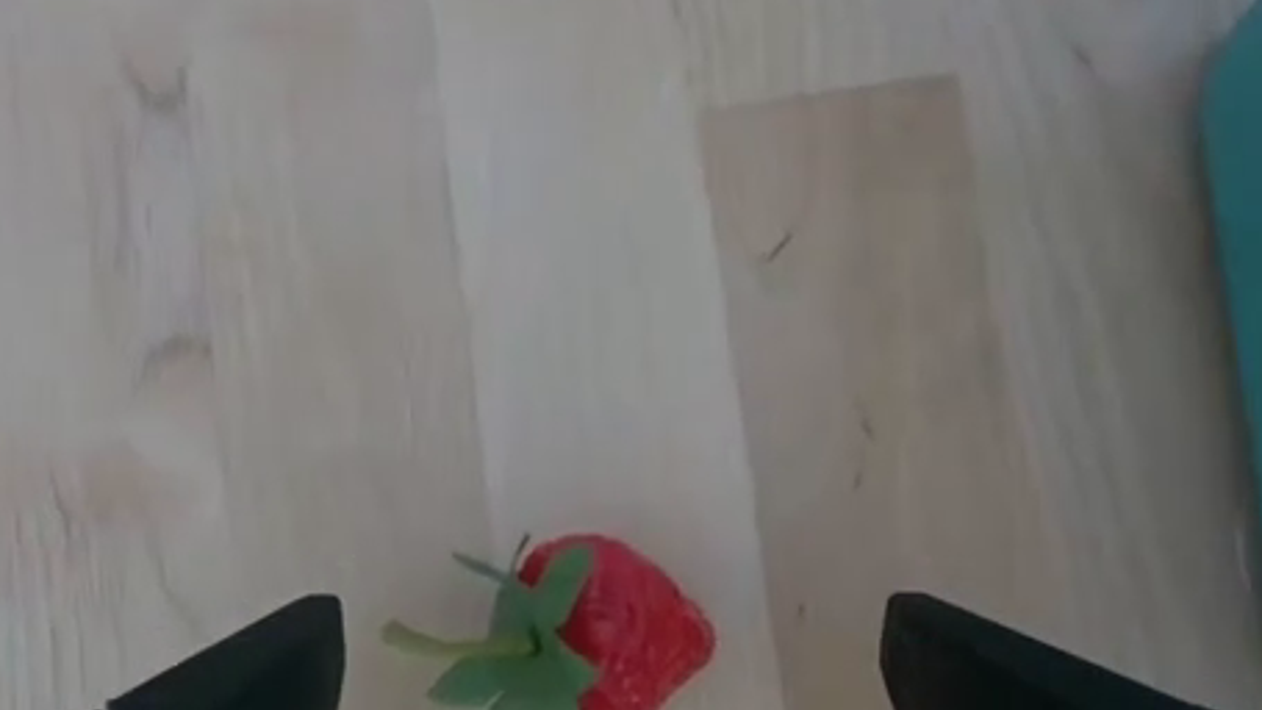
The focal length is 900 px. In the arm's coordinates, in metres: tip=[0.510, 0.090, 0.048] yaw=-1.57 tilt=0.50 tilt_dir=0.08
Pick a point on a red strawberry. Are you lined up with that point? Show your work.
Red strawberry: at (603, 639)
Going straight down, the gripper lands at: (617, 639)
Error right in the picture ≈ -0.002 m
Error up in the picture ≈ 0.000 m
Picture right, in the arm's axes = (cos(yaw), sin(yaw)) = (cos(-1.57), sin(-1.57)) = (0.001, -1.000)
Picture up, in the arm's axes = (-sin(yaw), cos(yaw)) = (1.000, 0.001)
Move = error right · picture right + error up · picture up = -0.002 · (0.001, -1.000) + 0.000 · (1.000, 0.001) = (0.000, 0.002) m
Target = tip + move = (0.510, 0.090) + (0.000, 0.002) = (0.510, 0.092) m
Length of the move = √(0.000² + 0.002²) = 0.002 m
Lined up (within 0.02 m)? 0.002 < 0.02, so yes
